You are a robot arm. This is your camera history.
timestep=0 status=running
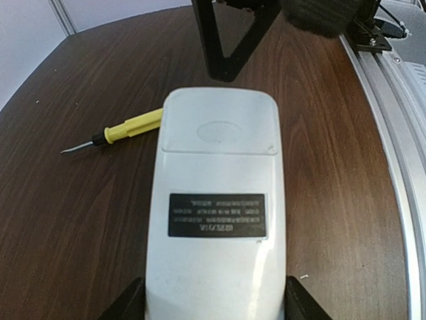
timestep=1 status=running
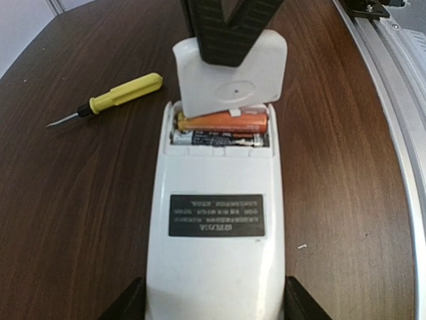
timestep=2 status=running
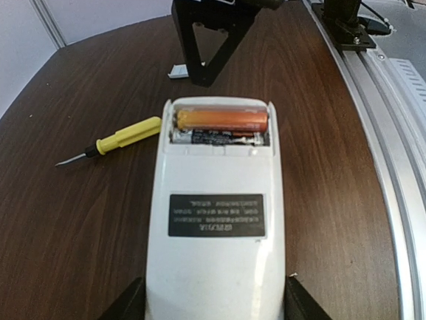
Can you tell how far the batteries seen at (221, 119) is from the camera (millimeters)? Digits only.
114
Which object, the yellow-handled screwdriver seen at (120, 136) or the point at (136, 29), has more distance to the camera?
point at (136, 29)
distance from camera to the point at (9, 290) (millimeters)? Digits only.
187
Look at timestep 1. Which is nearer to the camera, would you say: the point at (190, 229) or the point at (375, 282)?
point at (190, 229)
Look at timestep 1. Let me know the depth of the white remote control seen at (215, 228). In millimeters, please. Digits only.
90
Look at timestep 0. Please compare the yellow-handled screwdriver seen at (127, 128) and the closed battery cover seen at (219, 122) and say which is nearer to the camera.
closed battery cover
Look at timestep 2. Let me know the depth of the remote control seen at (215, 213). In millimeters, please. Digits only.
92
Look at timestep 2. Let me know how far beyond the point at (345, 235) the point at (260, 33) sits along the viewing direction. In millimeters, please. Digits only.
216
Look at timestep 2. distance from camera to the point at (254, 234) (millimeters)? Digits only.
89
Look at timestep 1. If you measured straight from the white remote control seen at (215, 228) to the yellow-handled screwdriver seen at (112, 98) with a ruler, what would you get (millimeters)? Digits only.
204
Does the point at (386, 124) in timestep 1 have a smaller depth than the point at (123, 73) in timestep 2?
Yes
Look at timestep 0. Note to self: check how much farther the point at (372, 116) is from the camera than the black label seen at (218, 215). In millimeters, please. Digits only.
140
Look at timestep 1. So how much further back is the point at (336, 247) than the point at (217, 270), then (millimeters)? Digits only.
60
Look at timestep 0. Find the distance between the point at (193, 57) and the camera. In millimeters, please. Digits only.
352
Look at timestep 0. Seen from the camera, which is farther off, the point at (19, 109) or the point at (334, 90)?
point at (19, 109)
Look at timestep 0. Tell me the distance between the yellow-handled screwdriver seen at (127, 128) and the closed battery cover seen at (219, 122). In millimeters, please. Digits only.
184
